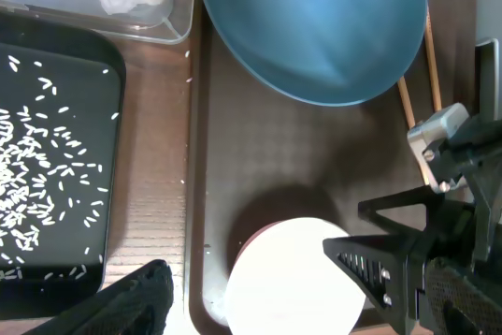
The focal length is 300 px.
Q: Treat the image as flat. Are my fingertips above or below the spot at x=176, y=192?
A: In the image, the fingertips are below the spot at x=176, y=192.
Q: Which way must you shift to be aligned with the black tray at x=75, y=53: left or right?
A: I'm going with left.
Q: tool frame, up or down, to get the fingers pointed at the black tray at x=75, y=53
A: Move up.
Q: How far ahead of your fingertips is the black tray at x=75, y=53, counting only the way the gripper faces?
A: Estimated 0.164 meters.
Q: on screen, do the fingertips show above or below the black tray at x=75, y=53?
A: In the picture, the fingertips are below the black tray at x=75, y=53.
